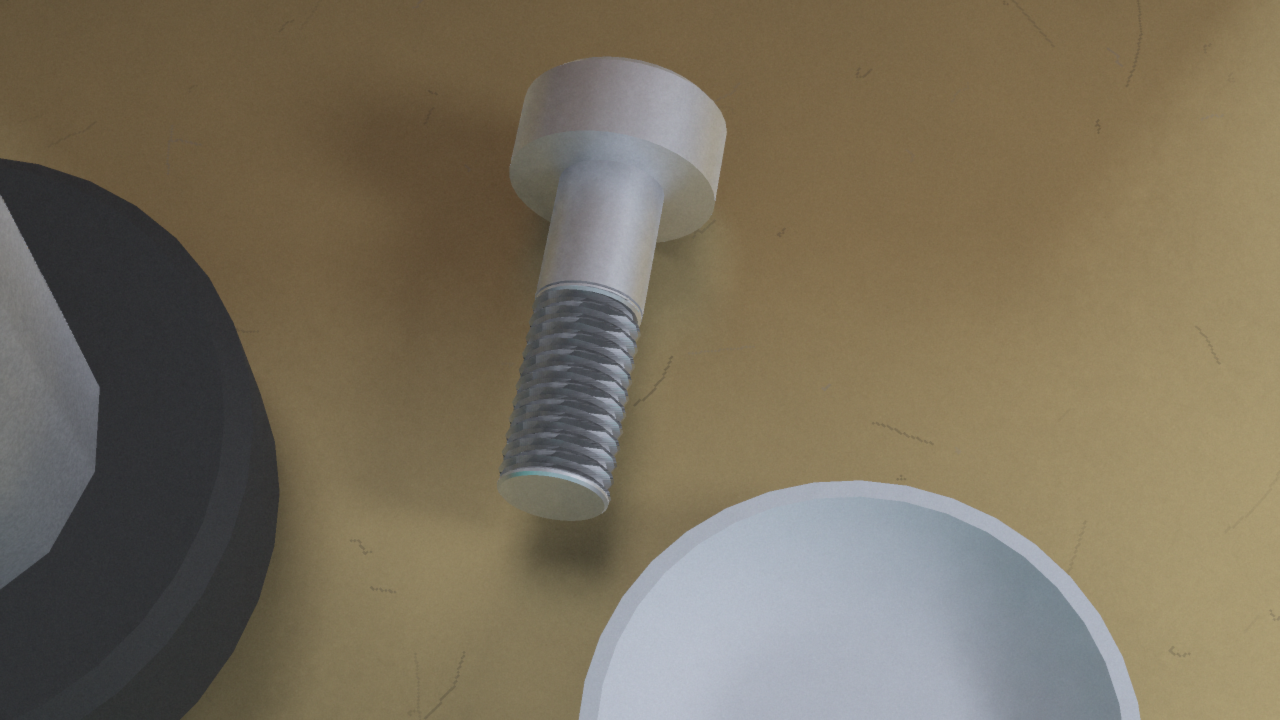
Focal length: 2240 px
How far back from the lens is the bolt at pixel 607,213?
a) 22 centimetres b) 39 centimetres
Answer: b
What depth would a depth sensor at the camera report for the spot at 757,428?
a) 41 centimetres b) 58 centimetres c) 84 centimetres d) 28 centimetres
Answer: a
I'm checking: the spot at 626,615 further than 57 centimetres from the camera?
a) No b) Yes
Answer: a
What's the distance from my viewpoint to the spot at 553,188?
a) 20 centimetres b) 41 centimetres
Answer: b
